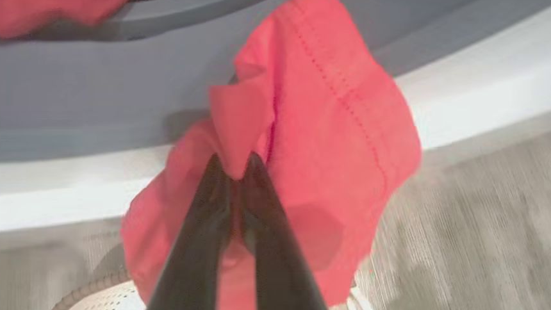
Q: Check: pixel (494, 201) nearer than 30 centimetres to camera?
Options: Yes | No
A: No
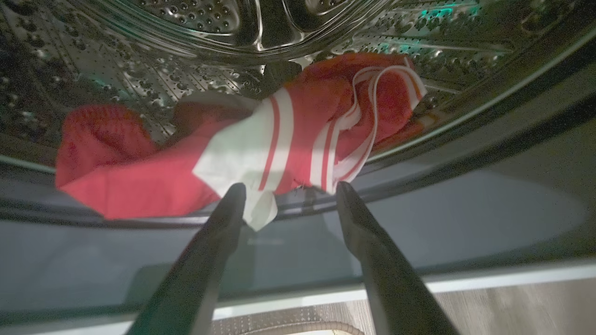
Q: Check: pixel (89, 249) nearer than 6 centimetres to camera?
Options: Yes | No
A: No
